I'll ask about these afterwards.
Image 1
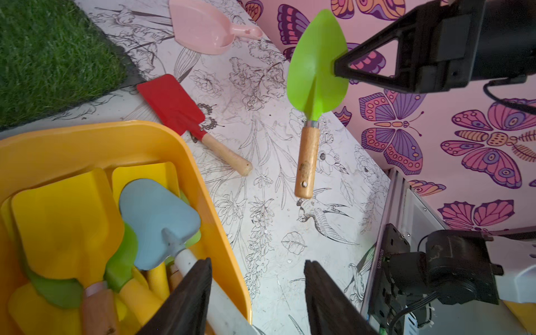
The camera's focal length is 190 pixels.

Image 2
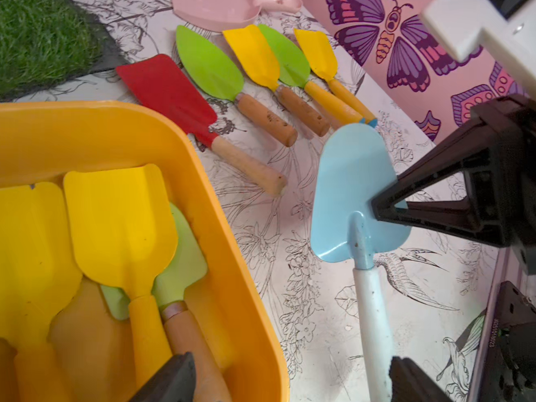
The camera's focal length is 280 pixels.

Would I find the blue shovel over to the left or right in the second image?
right

